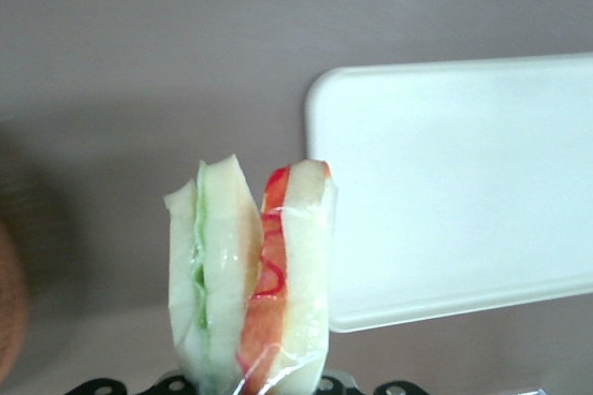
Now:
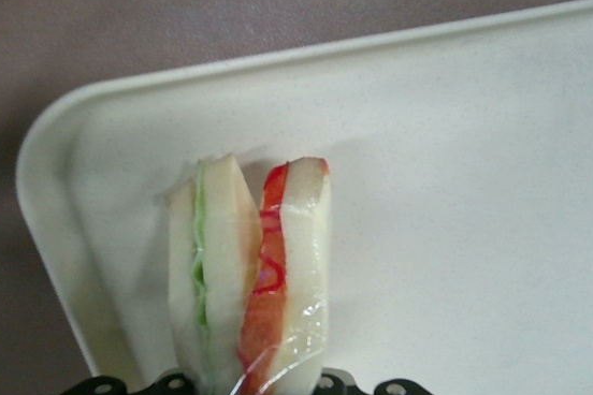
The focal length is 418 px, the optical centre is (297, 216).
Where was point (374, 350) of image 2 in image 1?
[422, 200]
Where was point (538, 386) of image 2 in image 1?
[494, 242]
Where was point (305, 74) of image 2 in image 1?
[419, 74]
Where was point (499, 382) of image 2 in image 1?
[475, 233]
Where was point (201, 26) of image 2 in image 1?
[387, 51]
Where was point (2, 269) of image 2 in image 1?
[297, 131]
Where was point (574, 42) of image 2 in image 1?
[527, 76]
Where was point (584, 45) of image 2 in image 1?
[532, 78]
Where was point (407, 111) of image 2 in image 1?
[455, 94]
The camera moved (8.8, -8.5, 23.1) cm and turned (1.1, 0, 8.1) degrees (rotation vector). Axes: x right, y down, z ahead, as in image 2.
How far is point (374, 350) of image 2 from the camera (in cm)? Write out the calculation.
Same point in image 1: (422, 200)
Lens distortion: small
Without the rotation = (422, 200) rotated by (-1.1, 0, -8.1) degrees = (419, 191)
Parallax in y = 191 - 350 = -159 px
Pixels from centre = 191 - 216 = -25 px
Depth = (focal length × move down - pixels from centre × move ahead) / parallax = (418 × (-8.5) - (-25) × 23.1) / (-159) = (-3553 - (-577.5)) / (-159) = -2975.5 / (-159) = 18.7 cm
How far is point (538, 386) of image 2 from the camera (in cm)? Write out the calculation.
Same point in image 1: (494, 242)
Lens distortion: small
Without the rotation = (494, 242) rotated by (-1.1, 0, -8.1) degrees = (496, 222)
Parallax in y = 222 - 386 = -164 px
Pixels from centre = 222 - 216 = 6 px
Depth = (focal length × move down - pixels from centre × move ahead) / parallax = (418 × (-8.5) - 6 × 23.1) / (-164) = (-3553 - 138.6) / (-164) = -3691.6 / (-164) = 22.5 cm
